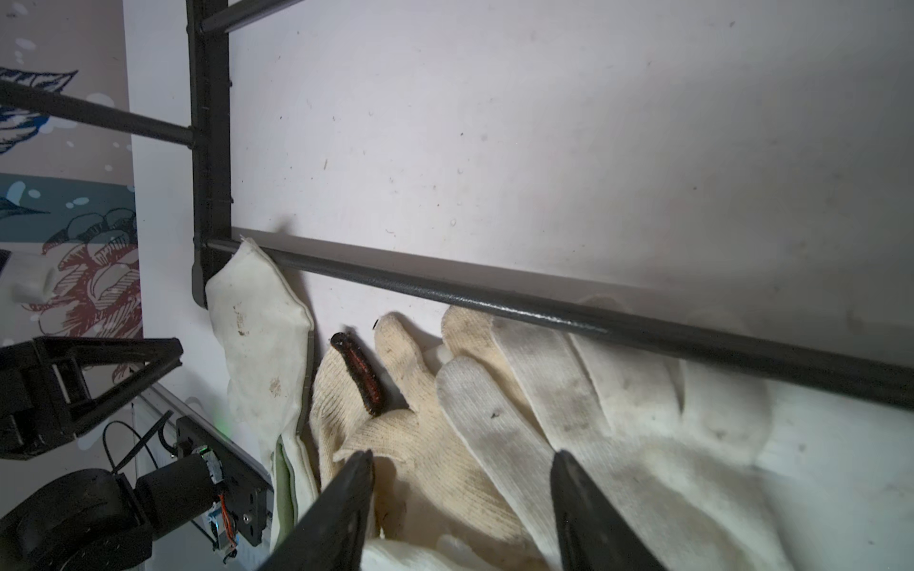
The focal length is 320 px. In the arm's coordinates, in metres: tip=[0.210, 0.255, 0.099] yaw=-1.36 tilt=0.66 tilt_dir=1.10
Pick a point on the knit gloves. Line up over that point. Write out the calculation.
Knit gloves: pixel (494, 434)
Going straight down, the gripper lands at: (535, 386)
Gap right in the picture: about -0.017 m
Gap up in the picture: about -0.023 m
Picture right, in the arm's axes = (cos(yaw), sin(yaw)) = (cos(-1.36), sin(-1.36)) = (0.209, -0.978)
Picture up, in the arm's axes = (-sin(yaw), cos(yaw)) = (0.978, 0.209)
Move = gap right * picture right + gap up * picture up = -0.017 * (0.209, -0.978) + (-0.023) * (0.978, 0.209) = (-0.026, 0.012) m
Goal = tip + move = (0.210, 0.255) + (-0.026, 0.012) = (0.184, 0.267) m
Distance to move = sqrt((-0.026)^2 + 0.012^2) = 0.029 m
Lined up before the move (within 0.02 m)? 0.029 >= 0.02, so no
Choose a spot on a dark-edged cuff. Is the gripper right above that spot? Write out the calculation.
Dark-edged cuff: pixel (359, 370)
Going straight down, the gripper lands at: (535, 386)
Gap right in the picture: about -0.133 m
Gap up in the picture: about -0.018 m (as if seen from straight overhead; perspective puts the point's pixel above the landing spot)
Picture right, in the arm's axes = (cos(yaw), sin(yaw)) = (cos(-1.36), sin(-1.36)) = (0.209, -0.978)
Picture up, in the arm's axes = (-sin(yaw), cos(yaw)) = (0.978, 0.209)
Move = gap right * picture right + gap up * picture up = -0.133 * (0.209, -0.978) + (-0.018) * (0.978, 0.209) = (-0.045, 0.126) m
Goal = tip + move = (0.210, 0.255) + (-0.045, 0.126) = (0.165, 0.381) m
Distance to move = sqrt((-0.045)^2 + 0.126^2) = 0.134 m
Lined up (within 0.02 m)? 0.134 >= 0.02, so no
